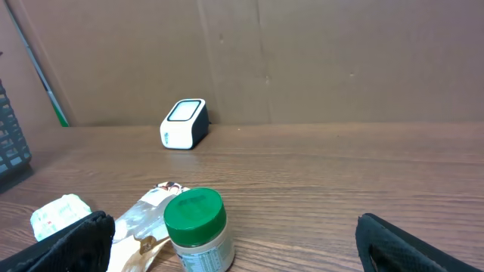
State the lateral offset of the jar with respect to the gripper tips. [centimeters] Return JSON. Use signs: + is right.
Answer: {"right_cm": -4.7}
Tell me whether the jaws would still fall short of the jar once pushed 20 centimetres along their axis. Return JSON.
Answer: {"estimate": false}
